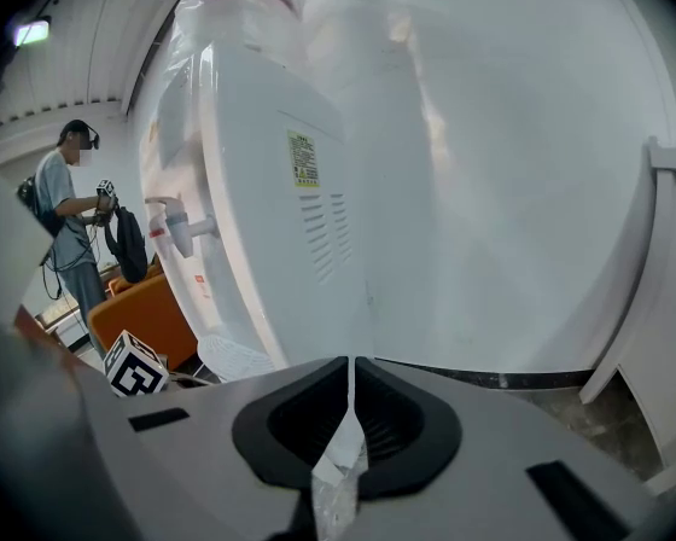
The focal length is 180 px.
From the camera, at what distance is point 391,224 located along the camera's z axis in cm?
41.7

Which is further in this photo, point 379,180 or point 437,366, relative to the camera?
point 437,366

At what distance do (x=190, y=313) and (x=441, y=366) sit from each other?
27.45 inches

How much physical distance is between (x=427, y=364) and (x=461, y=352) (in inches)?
4.73

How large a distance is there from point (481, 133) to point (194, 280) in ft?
2.059

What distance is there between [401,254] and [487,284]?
229mm

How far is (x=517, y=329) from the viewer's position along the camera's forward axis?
0.353 metres

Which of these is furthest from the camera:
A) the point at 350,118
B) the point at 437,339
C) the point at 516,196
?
the point at 437,339

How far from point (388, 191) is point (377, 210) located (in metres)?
0.053

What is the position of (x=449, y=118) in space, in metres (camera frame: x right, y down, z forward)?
(0.226, -0.321, 0.274)

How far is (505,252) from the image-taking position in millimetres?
319

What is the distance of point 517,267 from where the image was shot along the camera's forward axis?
0.314 m

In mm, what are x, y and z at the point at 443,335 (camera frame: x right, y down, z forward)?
(302, 188, 457)

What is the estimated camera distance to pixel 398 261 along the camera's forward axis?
0.442 m

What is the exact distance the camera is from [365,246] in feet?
1.530

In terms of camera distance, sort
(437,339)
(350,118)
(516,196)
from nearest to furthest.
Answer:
(516,196) → (350,118) → (437,339)

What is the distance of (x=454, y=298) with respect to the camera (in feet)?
1.342

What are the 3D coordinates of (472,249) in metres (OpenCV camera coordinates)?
(0.306, -0.050, 0.351)

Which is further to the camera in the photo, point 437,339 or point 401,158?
point 437,339

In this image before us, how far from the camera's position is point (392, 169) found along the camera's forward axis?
37.0 cm

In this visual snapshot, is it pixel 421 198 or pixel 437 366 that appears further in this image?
pixel 437 366

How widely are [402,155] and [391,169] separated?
0.041m

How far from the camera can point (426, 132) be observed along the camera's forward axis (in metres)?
0.308
